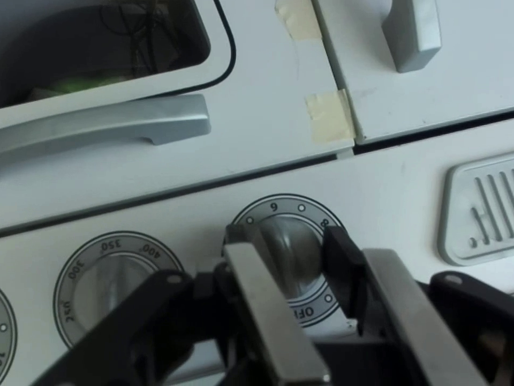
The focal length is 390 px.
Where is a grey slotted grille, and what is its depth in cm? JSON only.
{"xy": [507, 204], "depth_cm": 17.4}
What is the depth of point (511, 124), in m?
0.18
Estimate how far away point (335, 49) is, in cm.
18.3
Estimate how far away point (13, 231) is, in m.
0.17
